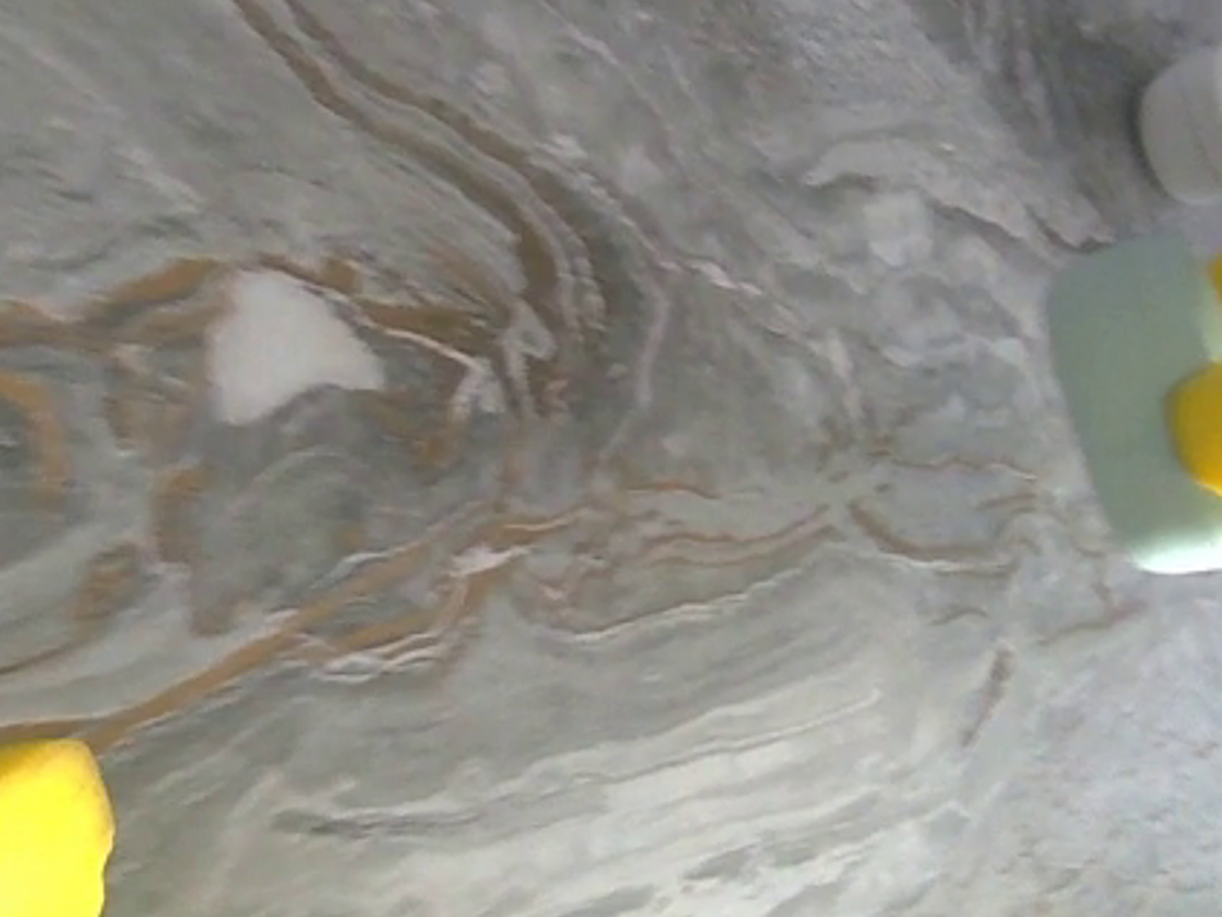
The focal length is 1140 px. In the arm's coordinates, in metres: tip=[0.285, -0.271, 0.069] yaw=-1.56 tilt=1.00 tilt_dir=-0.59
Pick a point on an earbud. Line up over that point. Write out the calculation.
Earbud: at (1217, 116)
Going straight down, the gripper lands at: (359, 780)
Gap right in the image ≈ 0.217 m
Gap up in the image ≈ 0.161 m
Image right, in the arm's axes = (cos(yaw), sin(yaw)) = (cos(-1.56), sin(-1.56)) = (0.011, -1.000)
Image up, in the arm's axes = (-sin(yaw), cos(yaw)) = (1.000, 0.011)
Move = gap right * image right + gap up * image up = 0.217 * (0.011, -1.000) + 0.161 * (1.000, 0.011) = (0.163, -0.215) m
New position = tip + move = (0.285, -0.271) + (0.163, -0.215) = (0.448, -0.486) m
Distance to move = sqrt(0.163^2 + (-0.215)^2) = 0.270 m
Lined up already (within 0.02 m)? 0.270 >= 0.02, so no
